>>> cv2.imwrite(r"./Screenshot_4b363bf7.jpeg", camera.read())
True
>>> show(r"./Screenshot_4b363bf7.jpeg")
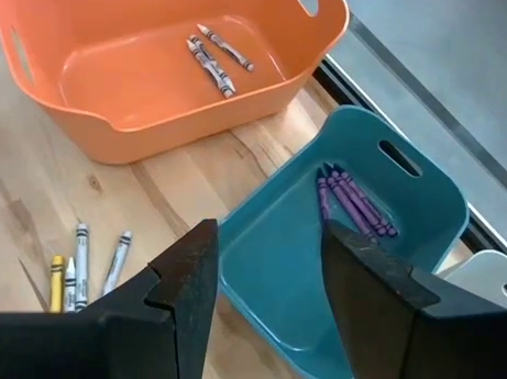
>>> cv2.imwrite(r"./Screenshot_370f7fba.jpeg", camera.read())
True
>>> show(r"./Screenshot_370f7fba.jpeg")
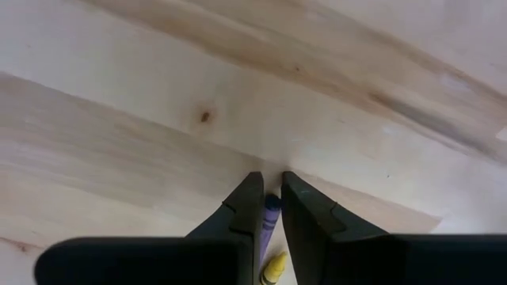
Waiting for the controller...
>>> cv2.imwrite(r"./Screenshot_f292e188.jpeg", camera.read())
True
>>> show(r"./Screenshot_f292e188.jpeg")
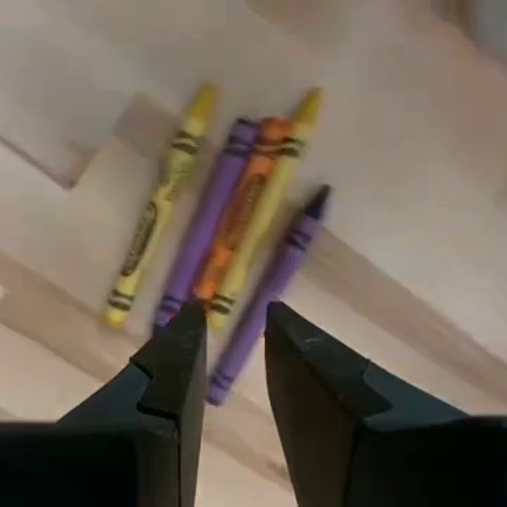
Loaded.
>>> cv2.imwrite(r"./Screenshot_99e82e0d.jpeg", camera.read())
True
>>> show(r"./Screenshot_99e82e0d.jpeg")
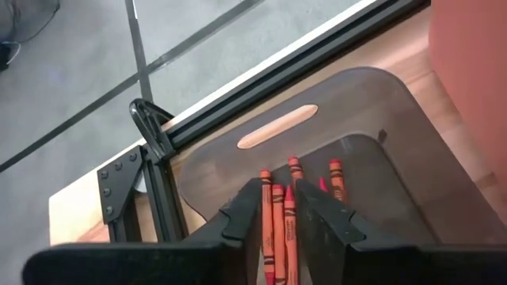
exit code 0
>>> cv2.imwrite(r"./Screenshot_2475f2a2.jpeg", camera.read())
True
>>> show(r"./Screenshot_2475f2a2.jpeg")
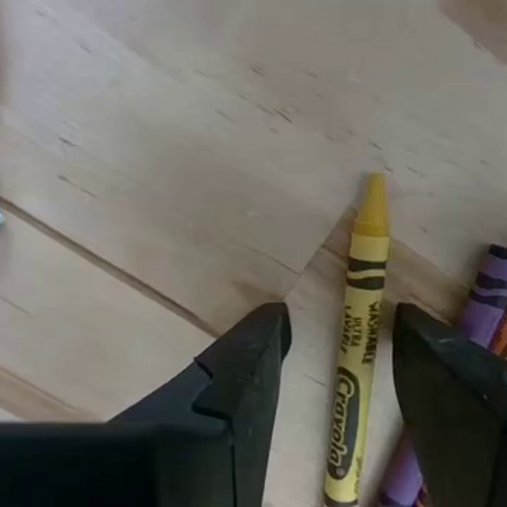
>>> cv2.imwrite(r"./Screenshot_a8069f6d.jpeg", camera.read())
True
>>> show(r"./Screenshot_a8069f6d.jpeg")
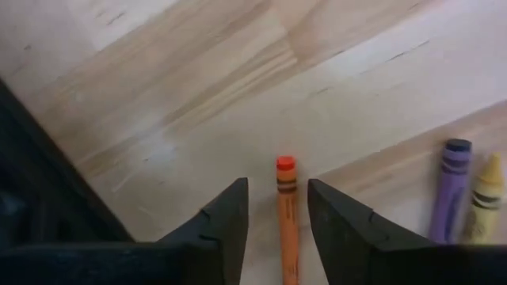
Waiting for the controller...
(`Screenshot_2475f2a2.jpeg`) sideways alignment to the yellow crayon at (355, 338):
right by 0.2 centimeters
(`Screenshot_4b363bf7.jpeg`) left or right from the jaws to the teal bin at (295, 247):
right
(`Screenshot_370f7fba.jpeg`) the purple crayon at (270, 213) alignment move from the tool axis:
left by 0.3 centimeters / down by 1.3 centimeters
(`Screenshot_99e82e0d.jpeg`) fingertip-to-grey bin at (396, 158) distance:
12.2 centimeters
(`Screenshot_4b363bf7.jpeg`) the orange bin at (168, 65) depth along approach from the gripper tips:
32.6 centimeters
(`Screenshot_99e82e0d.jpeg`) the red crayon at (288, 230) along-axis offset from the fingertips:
6.2 centimeters
